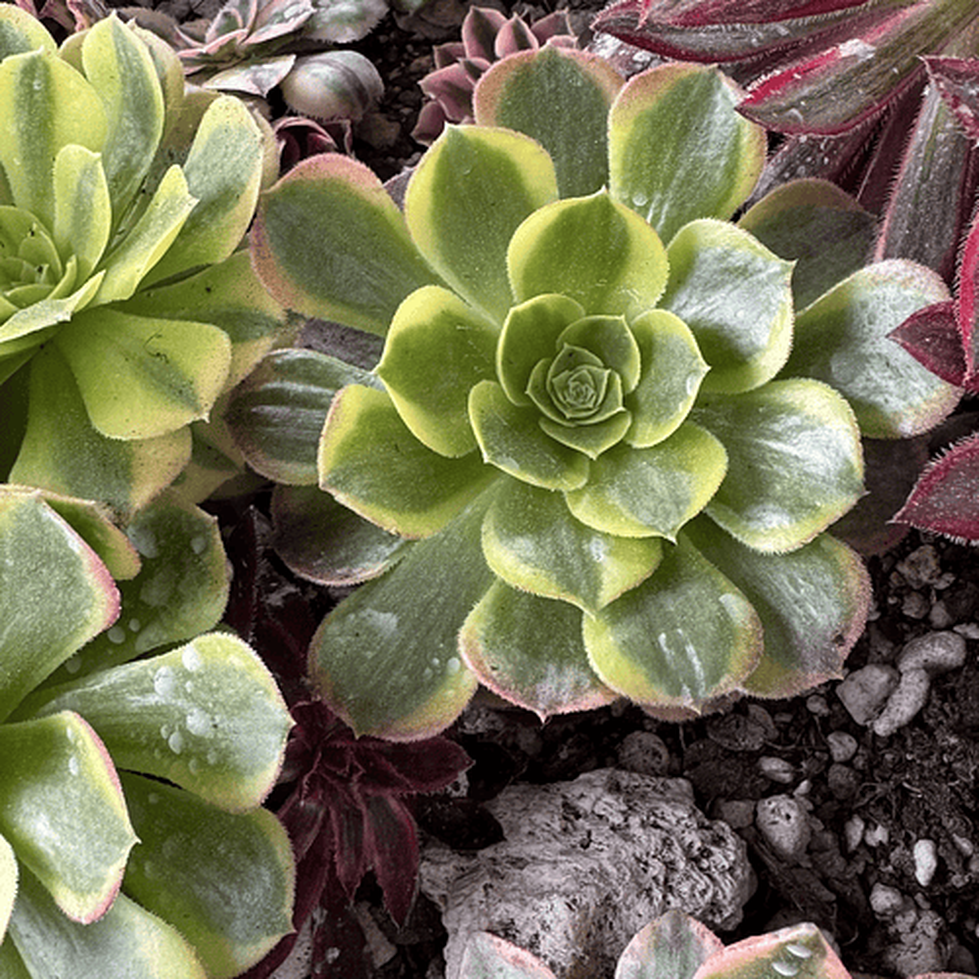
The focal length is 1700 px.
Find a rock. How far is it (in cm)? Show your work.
Position in the image: (868, 692)
Edge pixels: (848, 711), (891, 666)
Span in the image = √((891 - 848)² + (711 - 666)²) = 62 px
Actual span ≈ 1.7 cm
Depth = focal length · actual span / span in the image = 1700 · 1.7 / 62 = 46.6 cm
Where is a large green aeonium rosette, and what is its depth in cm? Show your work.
Position in the image: (584, 402)
Edge pixels: (543, 713), (637, 79)
Span in the image = √((637 - 543)² + (713 - 79)²) = 641 px
Actual span ≈ 14.2 cm
Depth = focal length · actual span / span in the image = 1700 · 14.2 / 641 = 37.7 cm
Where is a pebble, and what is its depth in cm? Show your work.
Position in the image: (784, 827)
Edge pixels: (768, 797), (799, 858)
Span in the image = √((799 - 768)² + (858 - 797)²) = 68 px
Actual span ≈ 1.8 cm
Depth = focal length · actual span / span in the image = 1700 · 1.8 / 68 = 45.0 cm
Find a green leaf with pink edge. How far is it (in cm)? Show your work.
Position in the image: (188, 719)
Edge pixels: (47, 690), (284, 743)
Span in the image = √((284 - 47)² + (743 - 690)²) = 243 px
Actual span ≈ 5.2 cm
Depth = focal length · actual span / span in the image = 1700 · 5.2 / 243 = 36.4 cm
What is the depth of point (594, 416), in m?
0.378
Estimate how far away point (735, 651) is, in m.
0.365
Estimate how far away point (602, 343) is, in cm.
38.1
